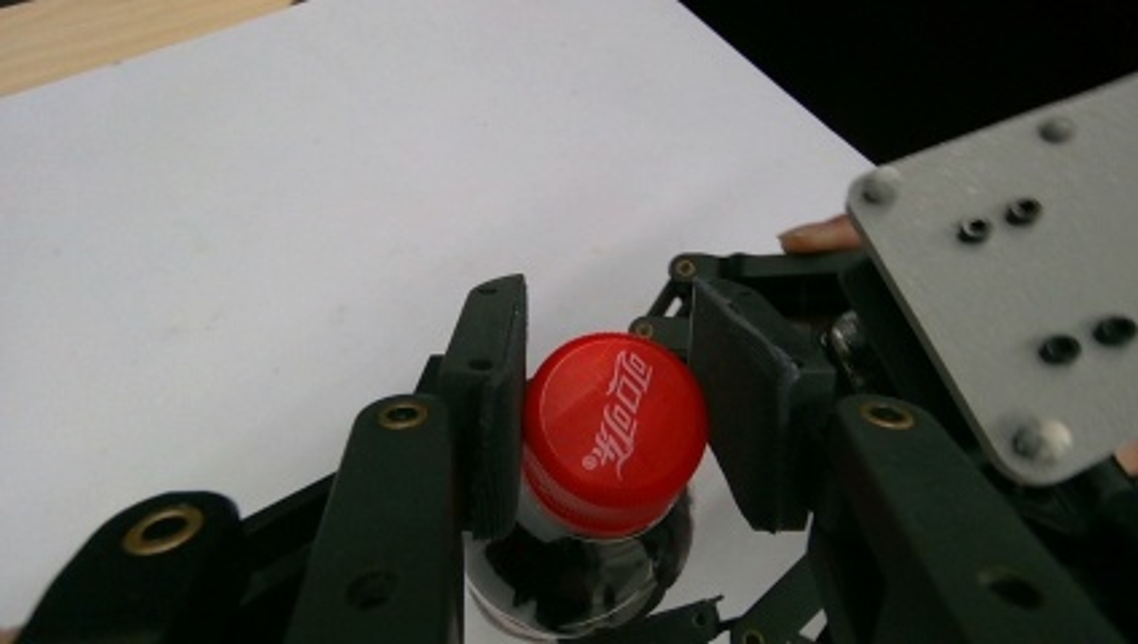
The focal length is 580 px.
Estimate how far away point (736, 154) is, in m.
0.425
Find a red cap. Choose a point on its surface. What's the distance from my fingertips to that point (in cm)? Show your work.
Where the fingertips would meet: pixel (618, 360), depth ≈ 11.4 cm
Red cap: pixel (613, 427), depth ≈ 9.4 cm
Forward = object depth - fingertip depth = 9.4 - 11.4 = -2.0 cm
Right of the fingertips ≈ -0.3 cm
Down from the fingertips ≈ 1.0 cm
Distance = √(forward² + right² + down²) = √((-2.0)² + (-0.3)² + 1.0²) = 2.3 cm
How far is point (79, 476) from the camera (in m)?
0.246
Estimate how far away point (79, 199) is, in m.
0.299
